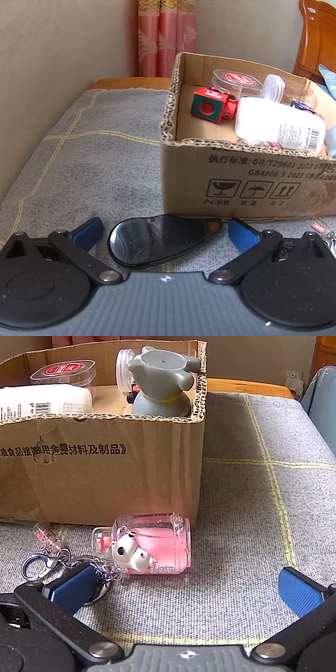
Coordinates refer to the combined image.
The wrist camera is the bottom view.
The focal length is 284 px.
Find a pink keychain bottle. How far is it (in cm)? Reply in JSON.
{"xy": [151, 543], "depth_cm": 14.0}
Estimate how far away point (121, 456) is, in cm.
13.5
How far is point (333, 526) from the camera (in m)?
0.182
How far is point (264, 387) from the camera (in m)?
0.384
